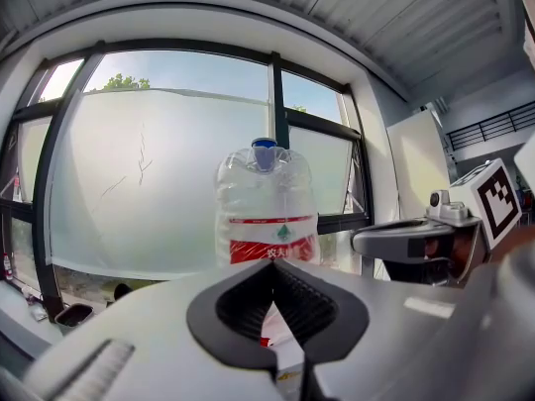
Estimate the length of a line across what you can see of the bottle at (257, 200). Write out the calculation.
Physical size ≈ 21.1 cm
Endpoints: (217, 202), (313, 199)
Size in pixels = √((313 − 217)² + (202 − 199)²) = 96 px
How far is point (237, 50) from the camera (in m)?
1.046
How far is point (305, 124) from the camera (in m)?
1.120
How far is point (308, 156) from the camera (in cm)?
118.8
